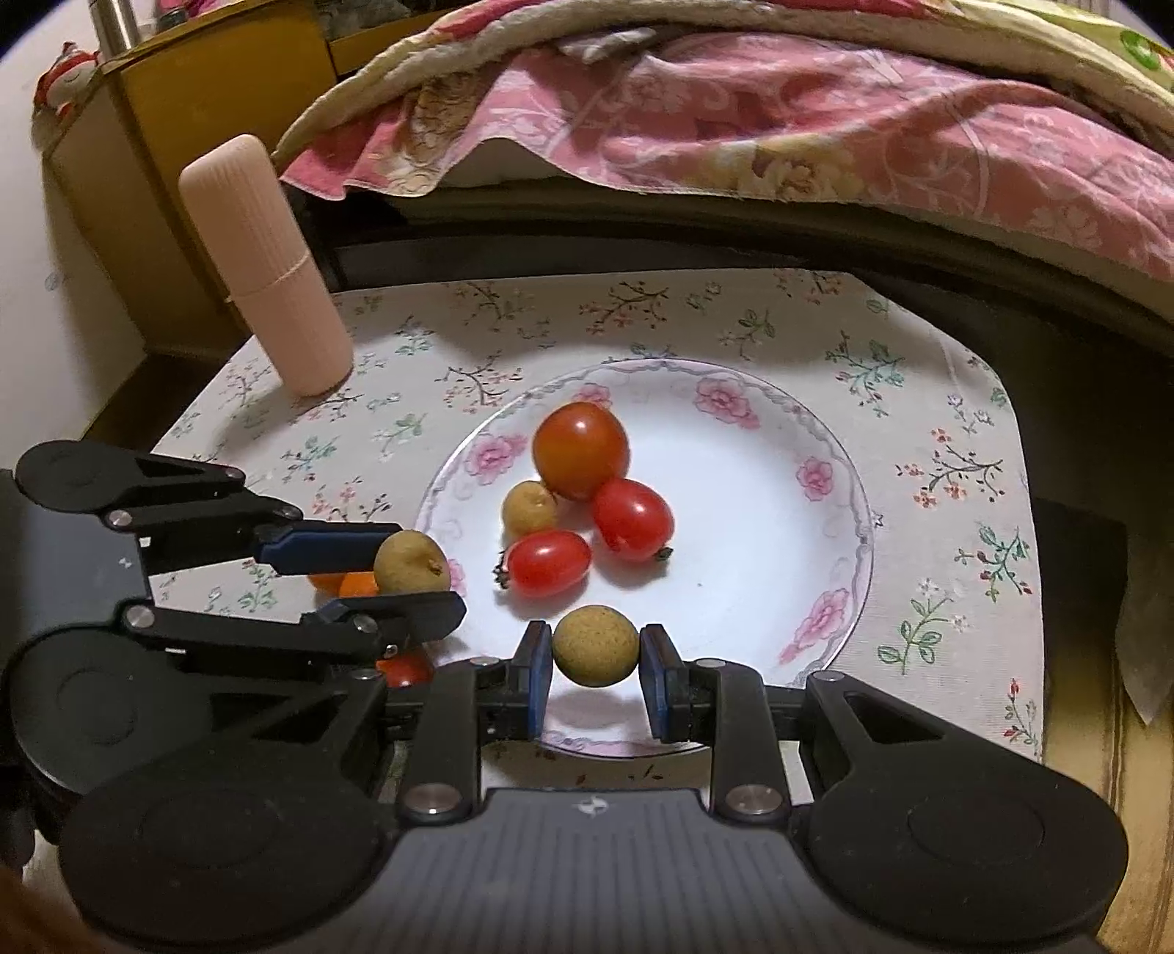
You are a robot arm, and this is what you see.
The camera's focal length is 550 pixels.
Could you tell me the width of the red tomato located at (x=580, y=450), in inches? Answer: approx. 1.6 in
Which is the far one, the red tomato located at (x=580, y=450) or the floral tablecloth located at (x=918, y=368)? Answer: the floral tablecloth
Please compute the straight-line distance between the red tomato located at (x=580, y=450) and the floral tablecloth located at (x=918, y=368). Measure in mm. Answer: approx. 197 mm
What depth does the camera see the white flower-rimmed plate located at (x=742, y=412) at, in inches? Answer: approx. 9.5 in
